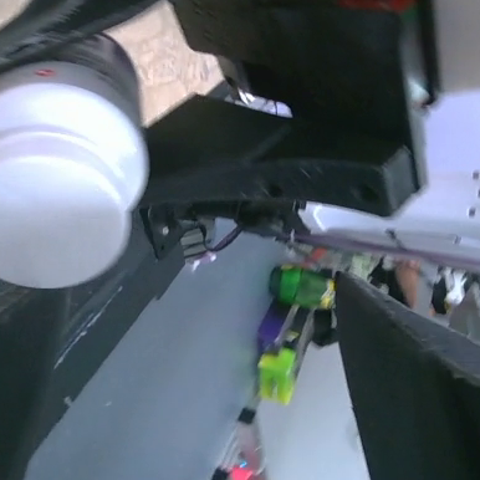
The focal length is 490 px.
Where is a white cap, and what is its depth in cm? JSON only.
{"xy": [56, 158], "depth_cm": 10.7}
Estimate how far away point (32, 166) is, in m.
0.11
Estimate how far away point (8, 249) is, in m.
0.12
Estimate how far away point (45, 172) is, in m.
0.11
